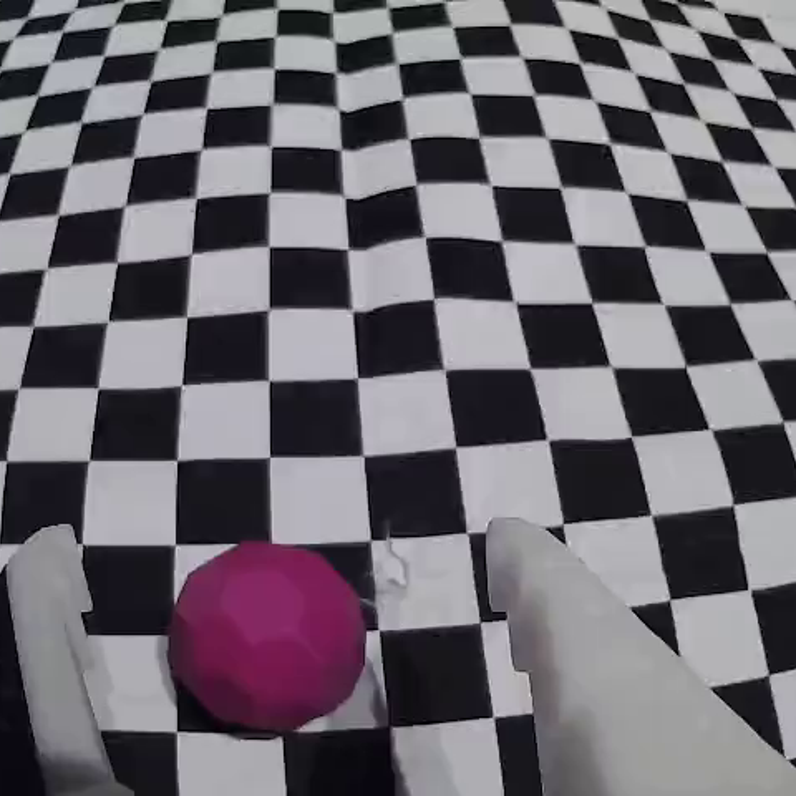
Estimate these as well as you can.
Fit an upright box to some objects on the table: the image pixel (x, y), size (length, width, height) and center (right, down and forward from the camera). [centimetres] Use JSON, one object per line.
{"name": "magenta faceted ball", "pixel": [264, 635], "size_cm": [3.2, 2.9, 3.3], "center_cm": [-2.3, 4.4, 15.2]}

